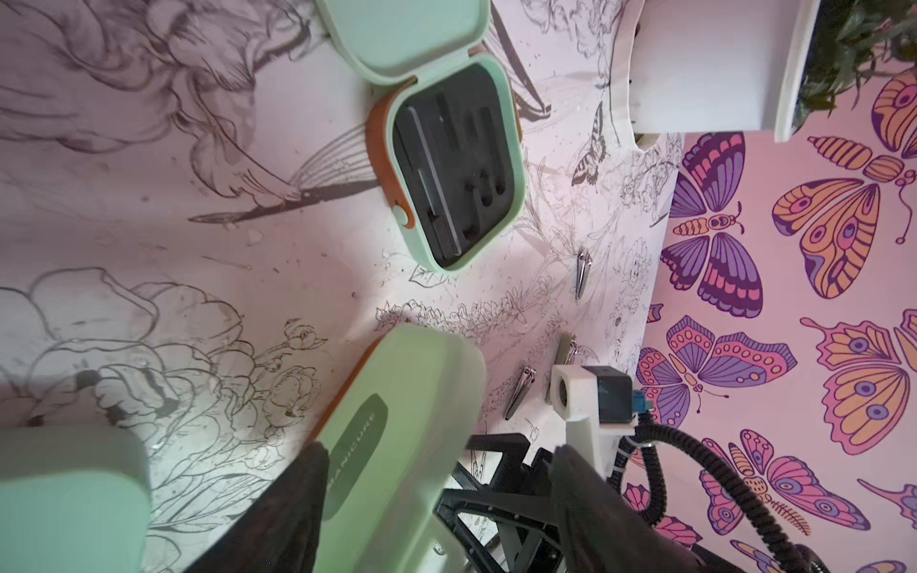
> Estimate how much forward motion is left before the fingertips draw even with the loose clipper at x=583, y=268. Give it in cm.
Roughly 27.4 cm.
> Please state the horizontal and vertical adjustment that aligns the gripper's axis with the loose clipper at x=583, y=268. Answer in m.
Right 0.162 m, down 0.066 m.
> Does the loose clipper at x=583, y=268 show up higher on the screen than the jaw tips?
Yes.
